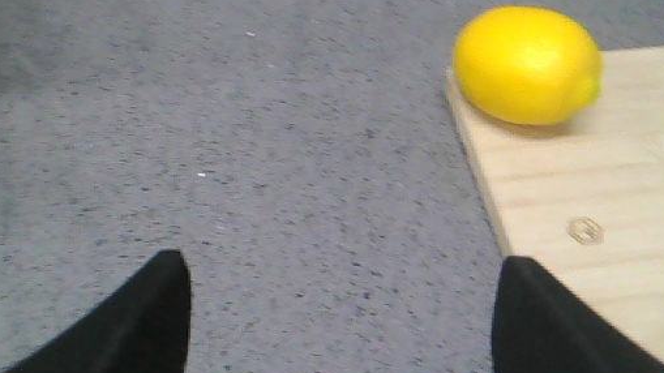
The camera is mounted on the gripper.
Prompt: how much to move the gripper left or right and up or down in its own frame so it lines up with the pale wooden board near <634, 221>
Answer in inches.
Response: Right 6.0 in and down 3.8 in.

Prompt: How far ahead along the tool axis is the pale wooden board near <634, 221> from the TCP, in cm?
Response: Approximately 19.5 cm.

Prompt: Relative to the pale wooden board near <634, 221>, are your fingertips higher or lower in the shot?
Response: Lower.

